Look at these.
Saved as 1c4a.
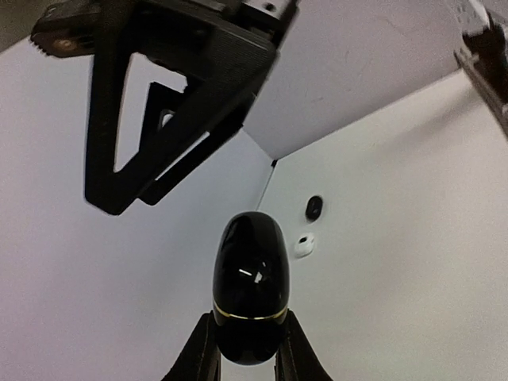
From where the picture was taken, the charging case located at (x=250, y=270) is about 3 in away.
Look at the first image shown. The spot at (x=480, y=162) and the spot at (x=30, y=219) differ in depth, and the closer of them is the spot at (x=480, y=162).
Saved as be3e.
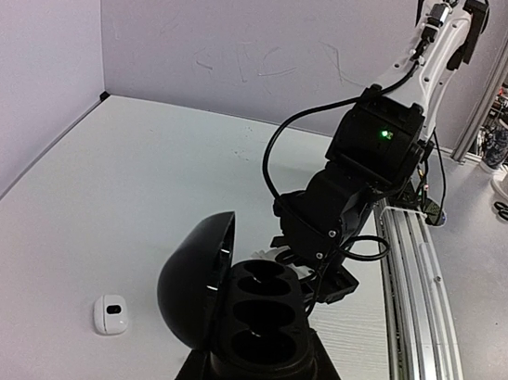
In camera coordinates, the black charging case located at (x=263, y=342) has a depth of 3 in.
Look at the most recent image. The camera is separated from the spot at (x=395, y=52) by 26 in.
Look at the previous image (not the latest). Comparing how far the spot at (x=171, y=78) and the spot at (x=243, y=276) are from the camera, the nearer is the spot at (x=243, y=276).
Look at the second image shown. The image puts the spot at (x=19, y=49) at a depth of 18 in.
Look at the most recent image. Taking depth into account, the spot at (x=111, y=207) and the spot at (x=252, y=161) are 12 in apart.
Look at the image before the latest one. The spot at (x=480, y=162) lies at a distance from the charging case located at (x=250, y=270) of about 19 in.
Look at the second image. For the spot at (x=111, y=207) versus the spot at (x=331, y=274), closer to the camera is the spot at (x=331, y=274).
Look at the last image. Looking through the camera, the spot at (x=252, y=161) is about 26 in away.
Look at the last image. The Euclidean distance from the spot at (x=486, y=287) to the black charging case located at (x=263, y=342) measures 24 in.
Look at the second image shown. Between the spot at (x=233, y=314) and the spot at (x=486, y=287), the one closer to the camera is the spot at (x=233, y=314).
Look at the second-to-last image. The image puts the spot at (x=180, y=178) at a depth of 7 in.
